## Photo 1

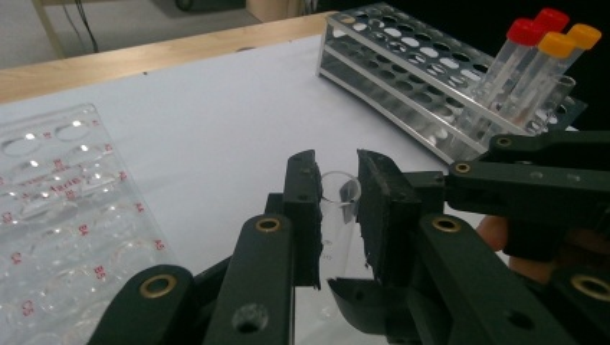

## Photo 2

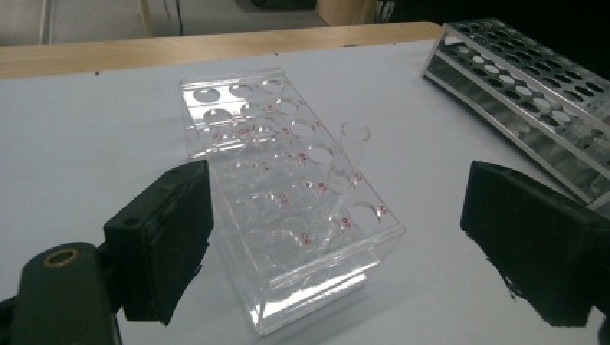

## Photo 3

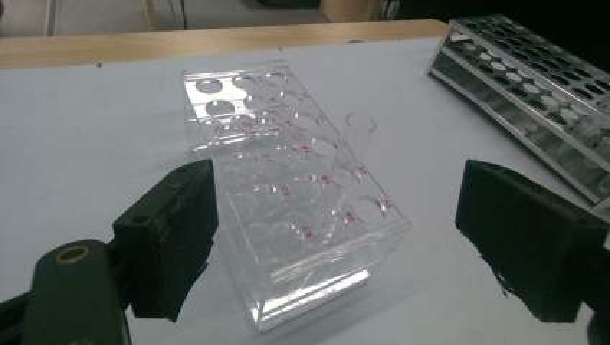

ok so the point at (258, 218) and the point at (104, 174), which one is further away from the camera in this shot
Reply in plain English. The point at (104, 174), by depth.
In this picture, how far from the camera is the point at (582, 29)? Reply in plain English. Its depth is about 821 millimetres.
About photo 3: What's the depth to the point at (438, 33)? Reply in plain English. Looks like 565 millimetres.
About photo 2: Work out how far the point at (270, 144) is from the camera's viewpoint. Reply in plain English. I'd say 189 millimetres.
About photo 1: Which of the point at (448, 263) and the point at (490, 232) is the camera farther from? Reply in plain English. The point at (490, 232) is the farther one.
